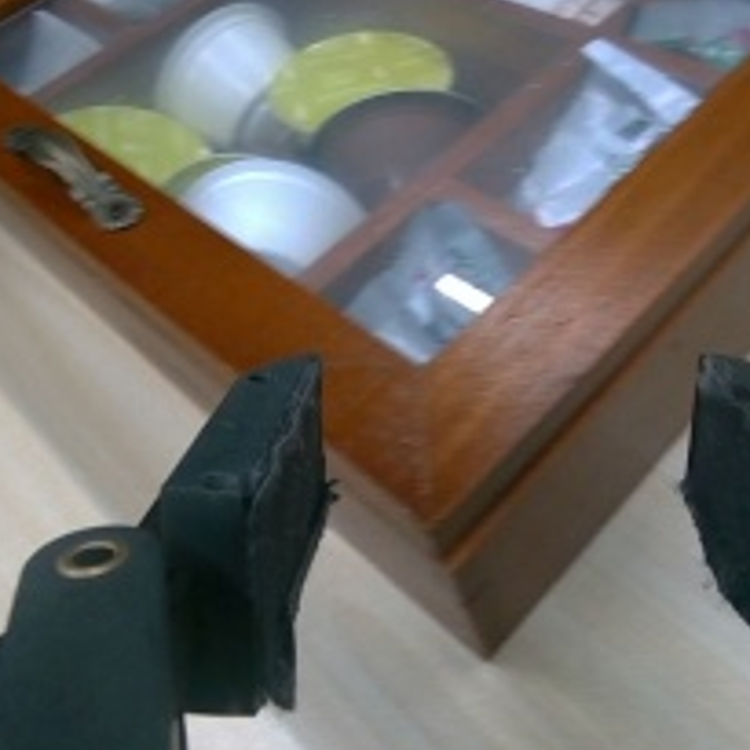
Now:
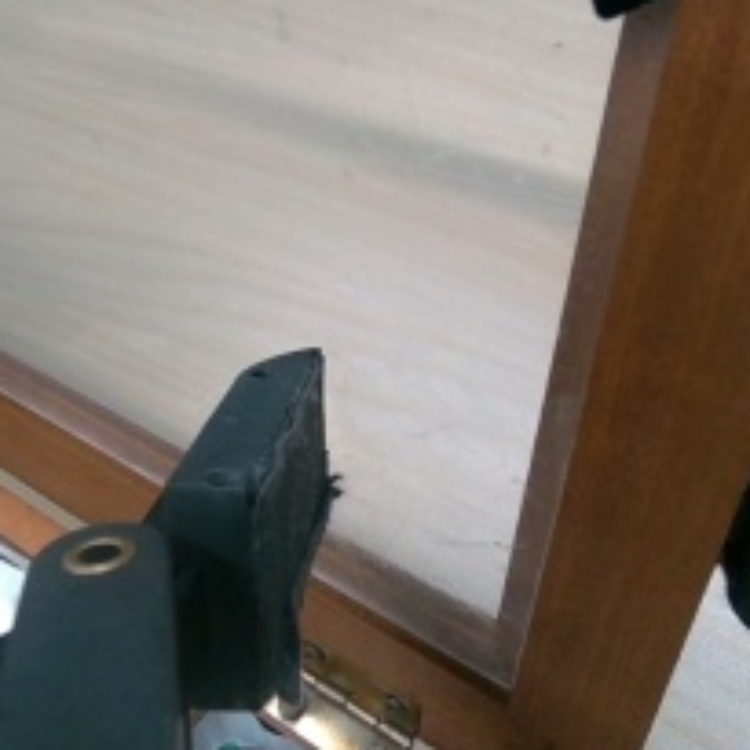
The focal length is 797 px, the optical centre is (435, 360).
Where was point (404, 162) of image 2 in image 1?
out of view
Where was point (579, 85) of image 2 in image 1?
out of view
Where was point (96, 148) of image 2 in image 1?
out of view
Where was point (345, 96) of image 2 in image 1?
out of view
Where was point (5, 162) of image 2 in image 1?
out of view
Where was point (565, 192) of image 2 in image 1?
out of view
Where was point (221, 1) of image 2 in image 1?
out of view
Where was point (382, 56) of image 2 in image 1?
out of view
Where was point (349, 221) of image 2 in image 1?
out of view
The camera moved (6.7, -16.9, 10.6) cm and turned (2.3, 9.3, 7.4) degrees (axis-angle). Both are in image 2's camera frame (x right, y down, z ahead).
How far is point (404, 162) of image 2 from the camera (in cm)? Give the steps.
Same point in image 1: out of view, so can't triangulate
Estimated depth ≈ 28.2 cm
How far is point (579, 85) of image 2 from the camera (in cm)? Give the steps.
Same point in image 1: out of view, so can't triangulate
Estimated depth ≈ 29.8 cm
